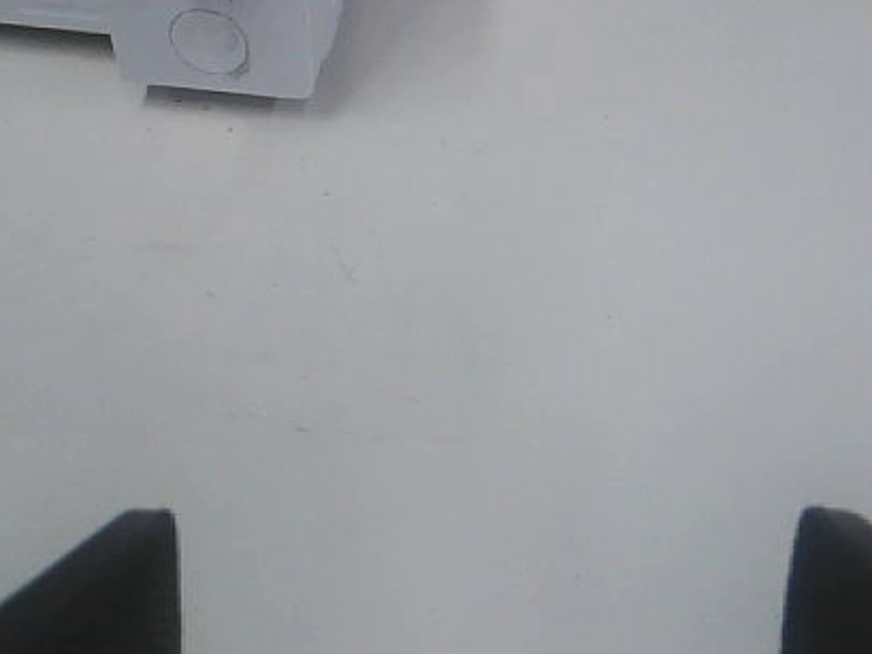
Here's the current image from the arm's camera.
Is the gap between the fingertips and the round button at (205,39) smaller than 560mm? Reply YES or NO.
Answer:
YES
